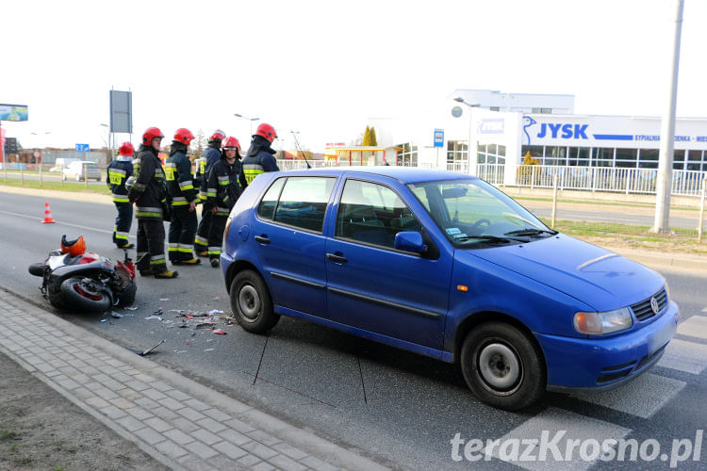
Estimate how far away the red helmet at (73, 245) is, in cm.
680.1
